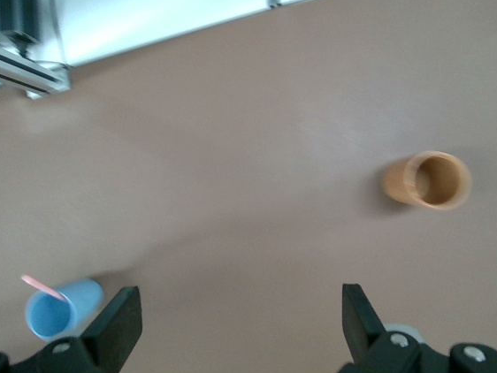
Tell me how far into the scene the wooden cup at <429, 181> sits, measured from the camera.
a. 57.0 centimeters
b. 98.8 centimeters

a

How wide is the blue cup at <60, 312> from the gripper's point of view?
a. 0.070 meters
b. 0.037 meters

a

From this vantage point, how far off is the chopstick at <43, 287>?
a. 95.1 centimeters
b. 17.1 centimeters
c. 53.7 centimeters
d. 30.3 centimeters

c

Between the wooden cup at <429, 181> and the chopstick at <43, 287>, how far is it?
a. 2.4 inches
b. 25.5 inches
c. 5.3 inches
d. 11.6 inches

b

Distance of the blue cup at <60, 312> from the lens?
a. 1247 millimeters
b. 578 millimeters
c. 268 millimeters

b

